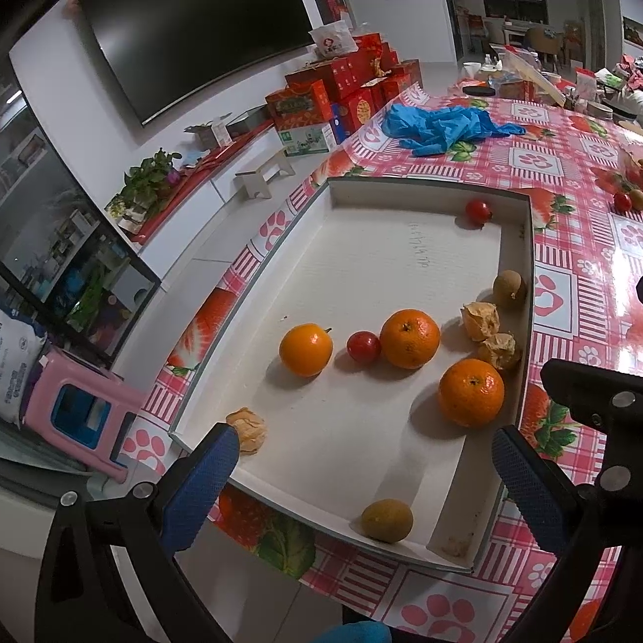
[INFO] depth at the cherry tomato located at 362,344: 0.197 metres
[INFO] the cherry tomato located at 362,344 width across: 0.023 metres
[INFO] the white tray located at 354,436 distance to camera: 0.187 metres
[INFO] Euclidean distance the kiwi located at 387,521 to the white tray located at 354,436: 0.062 metres
[INFO] the kiwi located at 387,521 depth value: 0.137 metres
